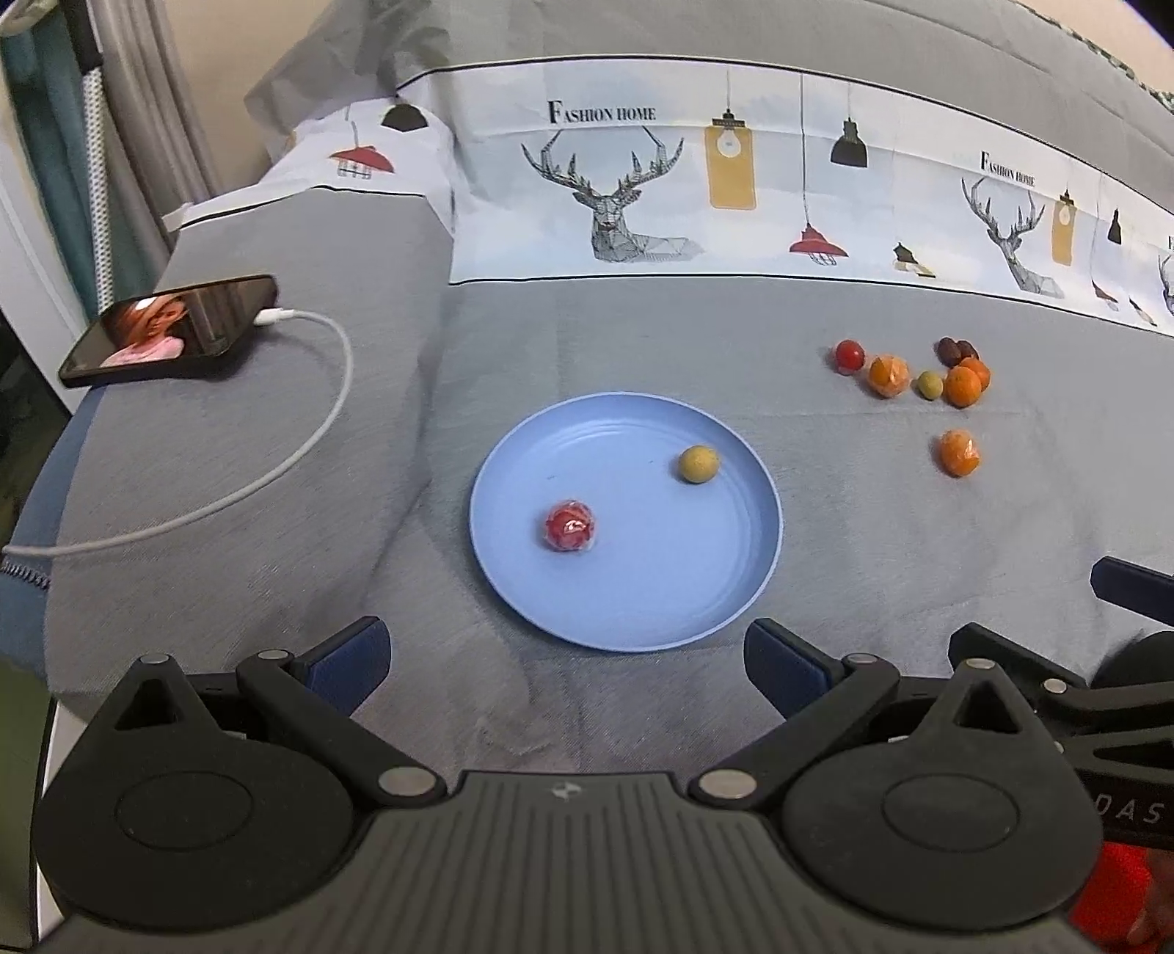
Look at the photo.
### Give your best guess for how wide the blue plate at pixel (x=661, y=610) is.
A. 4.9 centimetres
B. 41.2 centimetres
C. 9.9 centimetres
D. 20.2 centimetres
D.

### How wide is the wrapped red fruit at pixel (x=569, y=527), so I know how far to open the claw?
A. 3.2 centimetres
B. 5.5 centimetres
A.

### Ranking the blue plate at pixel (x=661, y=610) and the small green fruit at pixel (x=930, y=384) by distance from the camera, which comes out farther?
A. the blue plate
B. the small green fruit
B.

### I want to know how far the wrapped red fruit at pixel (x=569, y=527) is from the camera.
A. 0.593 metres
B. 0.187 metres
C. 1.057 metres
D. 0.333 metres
D.

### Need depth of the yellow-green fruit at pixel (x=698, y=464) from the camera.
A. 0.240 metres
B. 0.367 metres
B.

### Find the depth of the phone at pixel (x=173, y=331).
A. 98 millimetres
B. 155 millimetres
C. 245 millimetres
C.

